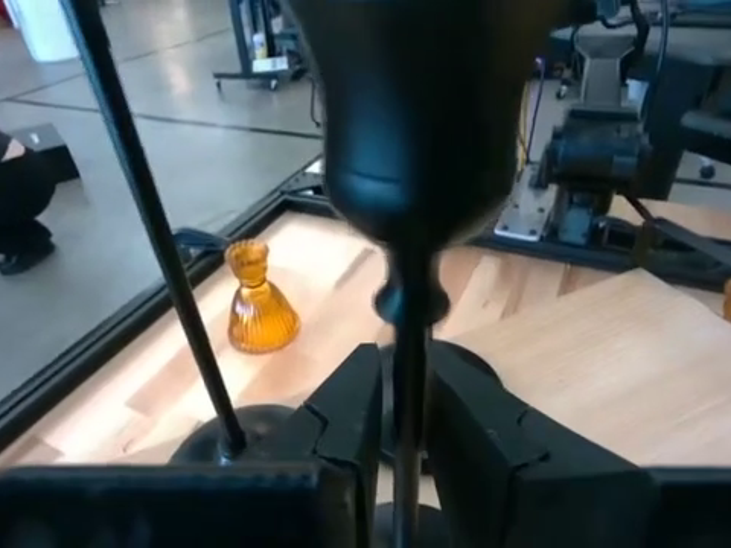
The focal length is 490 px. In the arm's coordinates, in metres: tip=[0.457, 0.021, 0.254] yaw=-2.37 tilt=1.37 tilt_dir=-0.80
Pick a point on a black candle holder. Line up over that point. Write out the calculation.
Black candle holder: pixel (424, 122)
Going straight down, the gripper lands: below the picture
Offset right in the picture ≈ 0.000 m
Offset up in the picture ≈ -0.016 m (as if seen from straight overhead; perspective puts the point's pixel above the landing spot)
Picture right, in the arm's axes = (cos(yaw), sin(yaw)) = (cos(-2.37), sin(-2.37)) = (-0.717, -0.697)
Picture up, in the arm's axes = (-sin(yaw), cos(yaw)) = (0.697, -0.717)
Move = offset right * picture right + offset up * picture up = 0.000 * (-0.717, -0.697) + (-0.016) * (0.697, -0.717) = (-0.011, 0.011) m
New position = tip + move = (0.457, 0.021) + (-0.011, 0.011) = (0.446, 0.032) m
Length of the move = sqrt((-0.011)^2 + 0.011^2) = 0.016 m
Already lined up (within 0.02 m)? 0.016 < 0.02, so yes
